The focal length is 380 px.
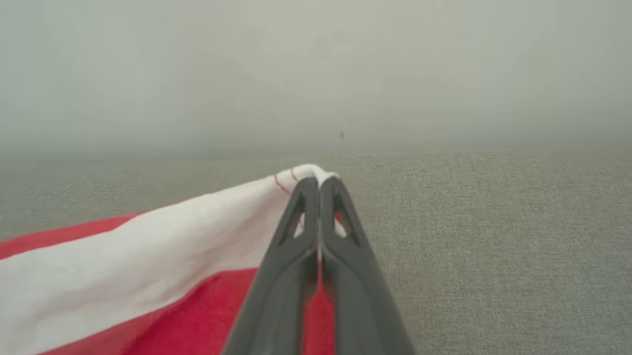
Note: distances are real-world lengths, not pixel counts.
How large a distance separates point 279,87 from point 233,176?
0.14 meters

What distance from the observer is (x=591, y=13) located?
0.990 feet

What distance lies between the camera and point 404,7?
0.33 meters

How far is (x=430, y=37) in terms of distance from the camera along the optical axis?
34.3 cm

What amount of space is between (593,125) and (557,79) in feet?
0.26

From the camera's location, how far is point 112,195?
319 mm

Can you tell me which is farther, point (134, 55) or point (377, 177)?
point (134, 55)

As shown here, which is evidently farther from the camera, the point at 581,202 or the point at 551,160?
the point at 551,160

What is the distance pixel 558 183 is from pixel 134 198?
1.059 ft

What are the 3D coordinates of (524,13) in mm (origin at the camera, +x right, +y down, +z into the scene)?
(183, -144, 312)

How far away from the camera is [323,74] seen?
0.39m

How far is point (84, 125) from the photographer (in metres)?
0.51

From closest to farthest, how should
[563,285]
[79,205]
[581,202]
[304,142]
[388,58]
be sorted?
[563,285] < [581,202] < [79,205] < [388,58] < [304,142]

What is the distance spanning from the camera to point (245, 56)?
1.276 feet

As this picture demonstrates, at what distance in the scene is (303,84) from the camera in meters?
0.40

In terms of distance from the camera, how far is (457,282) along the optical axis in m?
0.22

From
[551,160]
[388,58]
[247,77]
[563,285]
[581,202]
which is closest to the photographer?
[563,285]

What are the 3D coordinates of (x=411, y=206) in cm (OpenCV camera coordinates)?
(6.7, 2.0, 26.3)

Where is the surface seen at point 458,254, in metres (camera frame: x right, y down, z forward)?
(0.086, 0.047, 0.230)

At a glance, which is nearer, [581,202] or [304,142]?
[581,202]

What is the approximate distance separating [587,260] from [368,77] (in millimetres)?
252

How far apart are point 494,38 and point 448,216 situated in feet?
0.63

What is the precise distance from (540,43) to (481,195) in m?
0.18
